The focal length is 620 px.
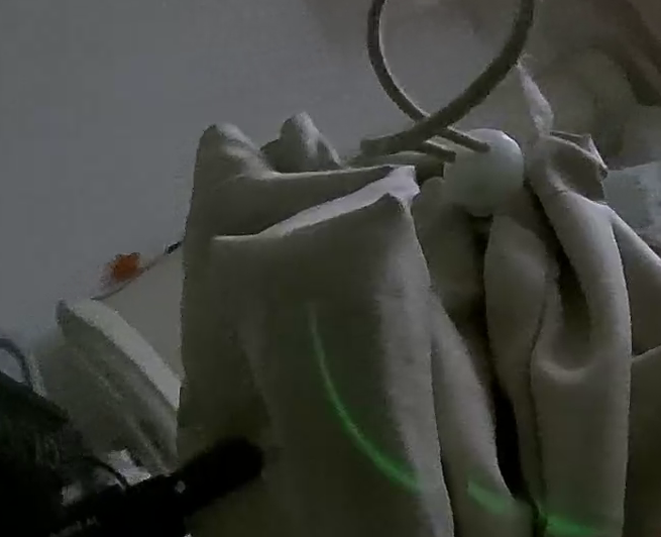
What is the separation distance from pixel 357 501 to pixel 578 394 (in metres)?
0.032

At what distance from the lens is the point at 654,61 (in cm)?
168.0

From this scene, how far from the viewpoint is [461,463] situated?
0.075 metres

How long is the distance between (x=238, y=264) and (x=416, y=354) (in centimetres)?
2.8

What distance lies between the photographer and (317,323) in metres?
0.078

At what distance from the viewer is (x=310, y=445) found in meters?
0.075

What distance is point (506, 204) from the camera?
9.4 centimetres

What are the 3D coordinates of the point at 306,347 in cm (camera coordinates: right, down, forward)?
(-0.3, 0.9, 7.8)

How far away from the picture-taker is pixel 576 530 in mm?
71

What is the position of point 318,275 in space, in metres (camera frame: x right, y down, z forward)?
(-0.002, 0.001, 0.079)

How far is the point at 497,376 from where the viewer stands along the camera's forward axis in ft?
0.275

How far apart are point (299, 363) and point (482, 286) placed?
0.098ft

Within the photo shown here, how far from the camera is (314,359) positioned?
0.077m

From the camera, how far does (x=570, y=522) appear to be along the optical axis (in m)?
0.071

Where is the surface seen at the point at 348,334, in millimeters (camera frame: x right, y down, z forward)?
(2, 8, 76)
